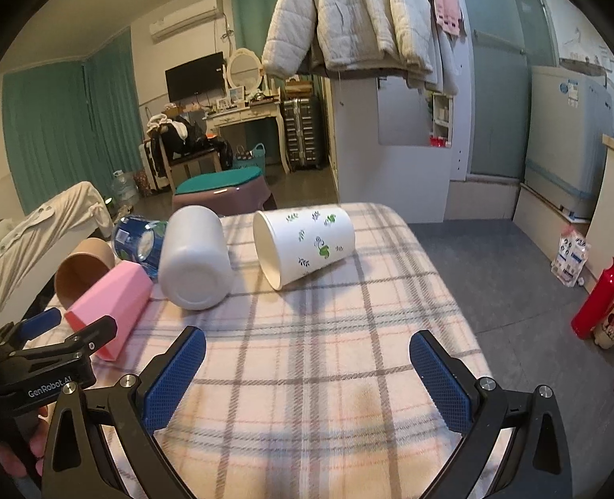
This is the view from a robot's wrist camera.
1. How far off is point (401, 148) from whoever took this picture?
approx. 103.9 cm
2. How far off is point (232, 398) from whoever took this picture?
approx. 13.9 cm
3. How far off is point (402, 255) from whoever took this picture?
approx. 24.6 cm
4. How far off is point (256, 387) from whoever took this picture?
approx. 14.7 cm
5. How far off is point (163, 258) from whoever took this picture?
approx. 18.8 cm
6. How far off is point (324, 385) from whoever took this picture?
approx. 14.3 cm
